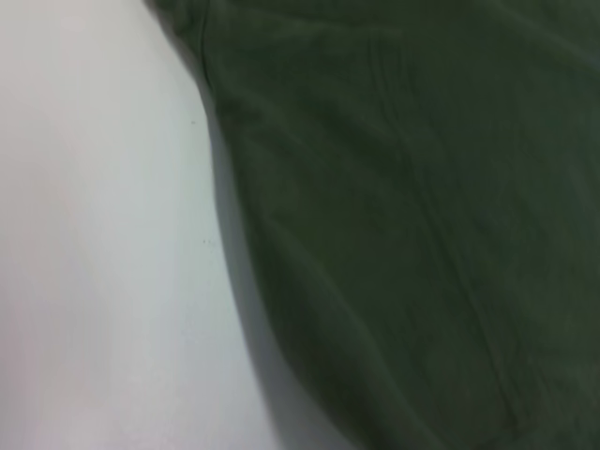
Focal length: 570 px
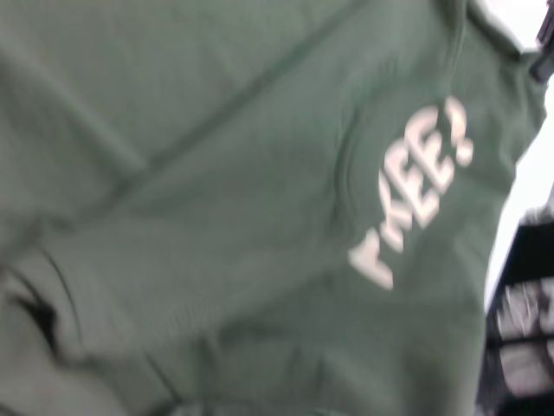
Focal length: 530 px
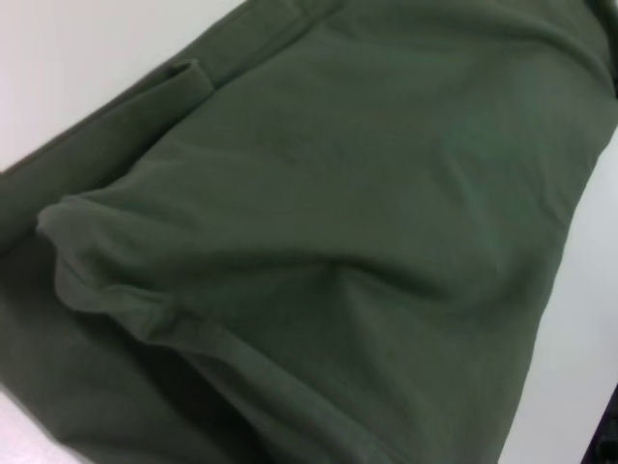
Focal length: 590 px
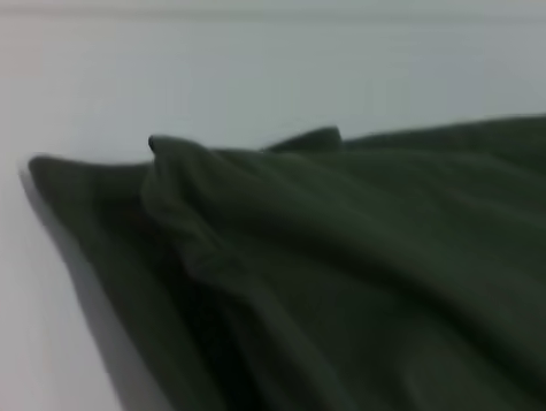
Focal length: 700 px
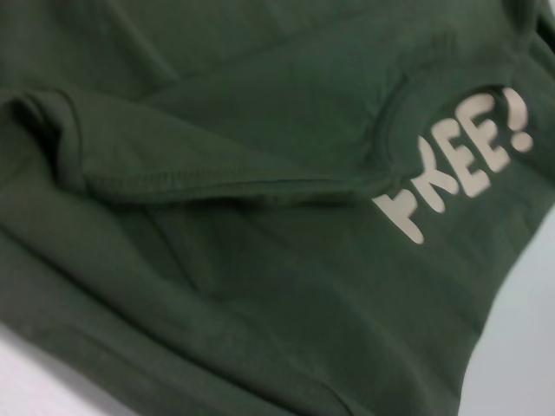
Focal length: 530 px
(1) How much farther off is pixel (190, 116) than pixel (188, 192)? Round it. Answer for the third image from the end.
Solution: 3 cm
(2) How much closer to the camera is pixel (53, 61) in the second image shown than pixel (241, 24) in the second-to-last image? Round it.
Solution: 16 cm
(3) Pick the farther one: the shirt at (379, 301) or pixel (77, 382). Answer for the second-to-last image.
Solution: the shirt at (379, 301)
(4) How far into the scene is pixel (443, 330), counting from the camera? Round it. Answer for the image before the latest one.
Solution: 29 cm
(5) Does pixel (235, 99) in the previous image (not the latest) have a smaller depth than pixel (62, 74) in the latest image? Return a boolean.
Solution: false
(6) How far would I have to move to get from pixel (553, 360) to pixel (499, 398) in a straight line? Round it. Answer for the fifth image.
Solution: 7 cm
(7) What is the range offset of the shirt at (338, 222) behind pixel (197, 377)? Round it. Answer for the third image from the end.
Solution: 4 cm
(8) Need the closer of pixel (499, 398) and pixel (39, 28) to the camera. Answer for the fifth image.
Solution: pixel (39, 28)
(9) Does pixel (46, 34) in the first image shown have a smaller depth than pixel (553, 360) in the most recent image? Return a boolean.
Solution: true
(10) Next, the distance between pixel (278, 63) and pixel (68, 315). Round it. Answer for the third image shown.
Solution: 15 cm
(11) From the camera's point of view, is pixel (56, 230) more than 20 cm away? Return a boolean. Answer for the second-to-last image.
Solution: true
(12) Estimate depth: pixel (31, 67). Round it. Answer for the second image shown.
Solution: 23 cm
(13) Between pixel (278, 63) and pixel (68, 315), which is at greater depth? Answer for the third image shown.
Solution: pixel (278, 63)
